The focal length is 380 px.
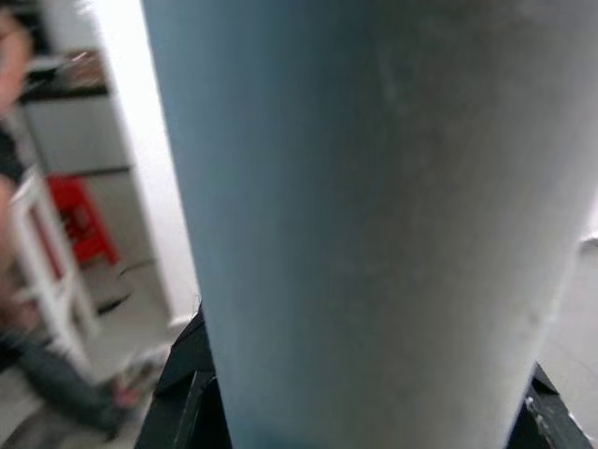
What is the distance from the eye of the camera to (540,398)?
6.4 cm

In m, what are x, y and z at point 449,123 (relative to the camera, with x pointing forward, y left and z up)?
(0.042, -0.017, 0.011)

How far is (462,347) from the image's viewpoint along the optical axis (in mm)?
54

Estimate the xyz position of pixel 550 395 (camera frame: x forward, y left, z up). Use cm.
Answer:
(6.5, -4.4, -3.0)

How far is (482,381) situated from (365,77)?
1.89 inches

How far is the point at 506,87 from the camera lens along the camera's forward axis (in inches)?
1.64

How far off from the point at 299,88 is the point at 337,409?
0.049m

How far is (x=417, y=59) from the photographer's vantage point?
0.040 m

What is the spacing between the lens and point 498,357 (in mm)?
56

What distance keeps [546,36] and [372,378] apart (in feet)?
0.160

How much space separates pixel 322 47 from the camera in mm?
41

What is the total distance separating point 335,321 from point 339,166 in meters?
0.022

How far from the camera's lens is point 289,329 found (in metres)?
0.055

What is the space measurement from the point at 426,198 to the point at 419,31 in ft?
0.059

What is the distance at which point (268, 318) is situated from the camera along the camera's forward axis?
0.056 metres

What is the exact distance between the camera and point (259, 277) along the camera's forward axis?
0.173 feet

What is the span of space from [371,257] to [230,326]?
0.026 m

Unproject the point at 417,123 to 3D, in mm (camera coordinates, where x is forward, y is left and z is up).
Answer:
(42, -13, 11)
